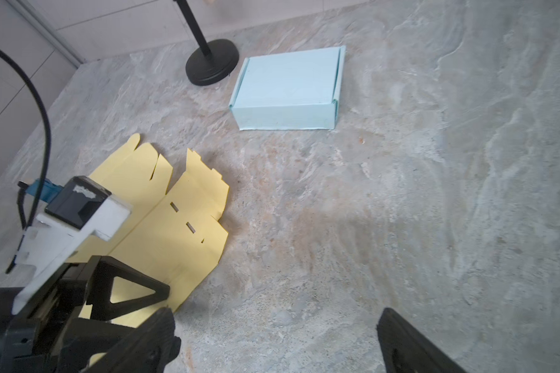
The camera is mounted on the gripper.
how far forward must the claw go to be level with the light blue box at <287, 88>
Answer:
Approximately 27.0 centimeters.
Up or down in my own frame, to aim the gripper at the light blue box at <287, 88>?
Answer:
It's up in the gripper's frame.
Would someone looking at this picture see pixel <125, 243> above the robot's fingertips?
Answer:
Yes.
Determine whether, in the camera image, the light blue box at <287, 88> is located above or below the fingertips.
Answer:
In the camera image, the light blue box at <287, 88> is above the fingertips.
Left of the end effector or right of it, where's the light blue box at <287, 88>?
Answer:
Right, judging by the image.
